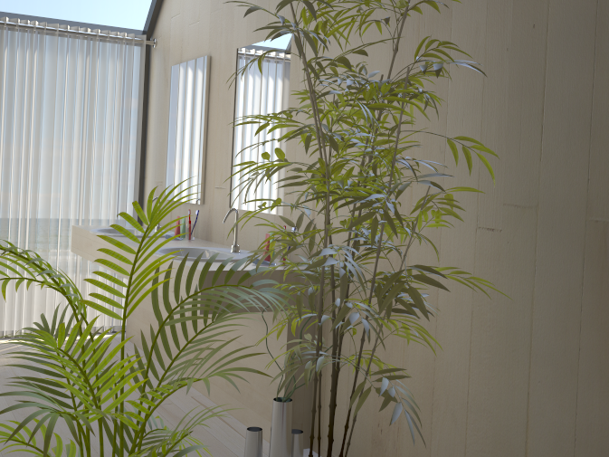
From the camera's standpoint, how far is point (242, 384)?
382 cm

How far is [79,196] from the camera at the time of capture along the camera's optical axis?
5404mm

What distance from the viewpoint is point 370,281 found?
231 cm

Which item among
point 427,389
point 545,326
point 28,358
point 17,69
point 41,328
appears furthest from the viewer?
point 17,69

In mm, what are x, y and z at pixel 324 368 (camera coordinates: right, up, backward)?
(84, -588, -3408)

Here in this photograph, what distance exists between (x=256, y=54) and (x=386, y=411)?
6.49 feet

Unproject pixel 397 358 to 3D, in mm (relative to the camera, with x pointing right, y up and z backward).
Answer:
(338, -471, -2937)

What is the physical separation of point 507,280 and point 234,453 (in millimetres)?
1542

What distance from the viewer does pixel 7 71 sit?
5.16 metres

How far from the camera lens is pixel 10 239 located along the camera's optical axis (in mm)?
5271

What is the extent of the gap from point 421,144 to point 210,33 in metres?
2.23

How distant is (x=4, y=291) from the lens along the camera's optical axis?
2.08m

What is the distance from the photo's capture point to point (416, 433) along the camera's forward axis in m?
2.83

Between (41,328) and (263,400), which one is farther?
(263,400)

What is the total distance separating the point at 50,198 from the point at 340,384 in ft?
9.31

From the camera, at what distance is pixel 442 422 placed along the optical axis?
2707 millimetres

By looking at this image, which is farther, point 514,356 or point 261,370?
point 261,370

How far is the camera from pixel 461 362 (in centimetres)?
262

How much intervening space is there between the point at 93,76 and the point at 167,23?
62 centimetres

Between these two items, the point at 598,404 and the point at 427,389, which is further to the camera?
the point at 427,389

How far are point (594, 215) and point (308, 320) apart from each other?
1.34 metres

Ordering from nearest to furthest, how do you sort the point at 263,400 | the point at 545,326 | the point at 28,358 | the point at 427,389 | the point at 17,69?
the point at 28,358 < the point at 545,326 < the point at 427,389 < the point at 263,400 < the point at 17,69

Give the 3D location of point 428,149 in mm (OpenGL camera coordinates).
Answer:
(432, 275, -2781)
